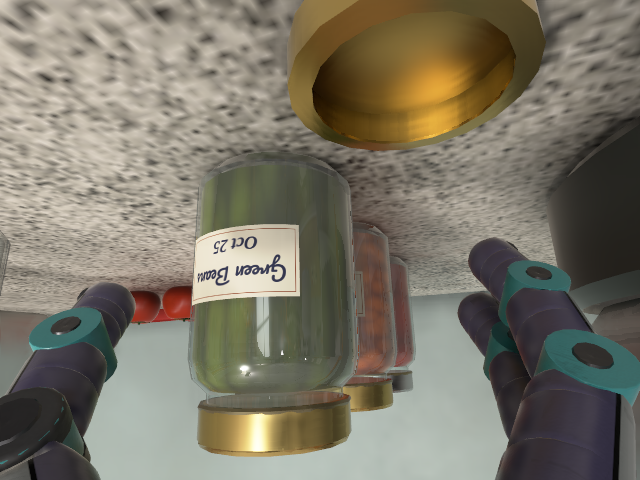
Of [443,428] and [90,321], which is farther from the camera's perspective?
[443,428]

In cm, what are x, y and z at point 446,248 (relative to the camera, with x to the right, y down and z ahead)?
(11.8, 0.8, 35.9)

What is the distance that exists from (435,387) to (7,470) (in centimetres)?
66.1

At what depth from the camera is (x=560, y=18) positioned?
0.362 feet

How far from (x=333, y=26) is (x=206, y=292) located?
11.3 centimetres

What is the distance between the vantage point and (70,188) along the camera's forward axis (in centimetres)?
20.9

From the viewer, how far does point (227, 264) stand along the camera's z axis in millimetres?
159

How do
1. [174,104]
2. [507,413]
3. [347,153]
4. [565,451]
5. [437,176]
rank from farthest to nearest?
[437,176]
[347,153]
[174,104]
[507,413]
[565,451]

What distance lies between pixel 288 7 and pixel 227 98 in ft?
0.148

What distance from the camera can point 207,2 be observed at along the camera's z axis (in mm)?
102

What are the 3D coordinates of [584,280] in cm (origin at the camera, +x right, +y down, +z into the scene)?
(12.8, 2.0, 18.7)

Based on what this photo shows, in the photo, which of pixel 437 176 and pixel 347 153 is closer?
pixel 347 153

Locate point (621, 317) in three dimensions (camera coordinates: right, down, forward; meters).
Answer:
(0.139, 0.036, 0.179)

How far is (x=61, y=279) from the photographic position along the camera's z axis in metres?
0.440

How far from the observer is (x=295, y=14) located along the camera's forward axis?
10.4 cm

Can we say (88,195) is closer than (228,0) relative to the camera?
No

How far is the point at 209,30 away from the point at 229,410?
0.131 m

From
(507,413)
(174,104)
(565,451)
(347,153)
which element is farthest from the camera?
(347,153)

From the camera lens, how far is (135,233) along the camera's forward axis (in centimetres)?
28.7

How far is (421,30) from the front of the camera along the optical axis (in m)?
0.113

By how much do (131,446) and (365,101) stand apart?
3.026 feet

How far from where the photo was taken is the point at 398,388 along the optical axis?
34.4 centimetres

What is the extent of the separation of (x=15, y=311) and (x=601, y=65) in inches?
34.84
